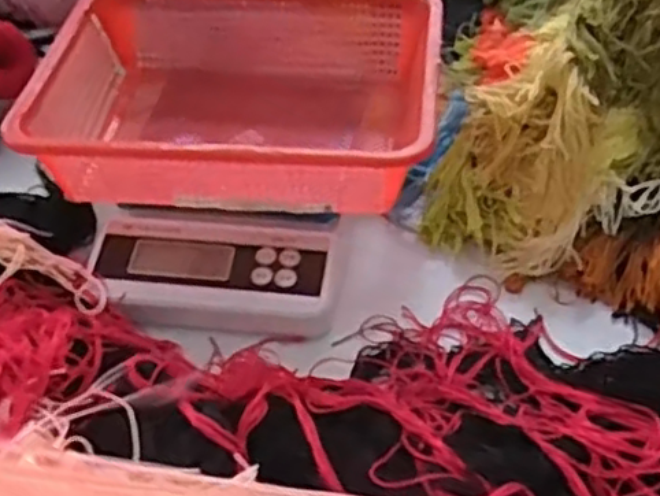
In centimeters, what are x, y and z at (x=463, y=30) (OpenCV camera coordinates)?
(10.6, -17.2, 67.5)

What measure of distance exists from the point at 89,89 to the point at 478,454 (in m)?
0.36

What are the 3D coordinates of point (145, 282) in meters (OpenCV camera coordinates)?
(-0.112, 0.021, 0.513)

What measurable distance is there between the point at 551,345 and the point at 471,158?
133 mm

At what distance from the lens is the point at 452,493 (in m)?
0.39

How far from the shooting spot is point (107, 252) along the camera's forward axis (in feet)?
1.74

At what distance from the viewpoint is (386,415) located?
425 mm

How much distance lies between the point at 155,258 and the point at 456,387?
0.20 m

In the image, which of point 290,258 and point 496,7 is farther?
point 496,7

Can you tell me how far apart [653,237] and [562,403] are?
0.13 meters

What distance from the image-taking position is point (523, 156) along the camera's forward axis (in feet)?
1.76

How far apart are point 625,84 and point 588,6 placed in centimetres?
5.6

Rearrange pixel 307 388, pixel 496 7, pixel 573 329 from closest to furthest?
1. pixel 307 388
2. pixel 573 329
3. pixel 496 7

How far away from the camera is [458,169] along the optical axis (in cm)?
55.3

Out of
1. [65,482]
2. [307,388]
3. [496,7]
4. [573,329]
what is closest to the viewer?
[65,482]

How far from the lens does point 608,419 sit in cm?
42.9

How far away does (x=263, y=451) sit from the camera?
0.42 meters

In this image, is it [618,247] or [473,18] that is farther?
[473,18]

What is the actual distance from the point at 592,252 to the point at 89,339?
30.1cm

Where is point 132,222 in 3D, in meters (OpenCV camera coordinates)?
(-0.126, -0.016, 0.538)

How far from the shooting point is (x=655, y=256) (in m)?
0.51

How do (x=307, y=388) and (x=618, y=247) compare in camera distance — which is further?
(x=618, y=247)

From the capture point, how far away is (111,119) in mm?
590
